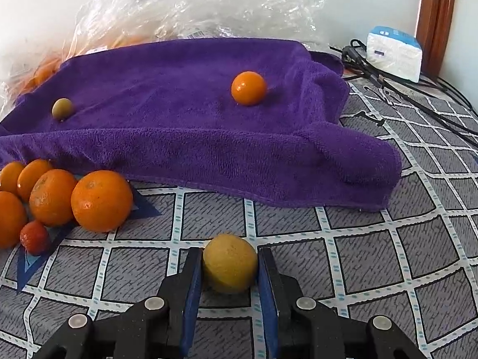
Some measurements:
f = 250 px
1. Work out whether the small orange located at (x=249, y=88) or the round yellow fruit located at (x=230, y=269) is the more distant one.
small orange
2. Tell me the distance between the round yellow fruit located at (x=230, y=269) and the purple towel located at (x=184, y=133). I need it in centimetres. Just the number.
8.2
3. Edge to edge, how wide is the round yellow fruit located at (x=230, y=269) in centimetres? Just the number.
2.4
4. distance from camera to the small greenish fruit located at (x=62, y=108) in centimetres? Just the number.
22.4
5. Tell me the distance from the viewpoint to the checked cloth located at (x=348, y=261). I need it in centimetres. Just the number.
12.1
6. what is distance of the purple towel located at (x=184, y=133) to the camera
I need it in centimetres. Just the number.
14.2
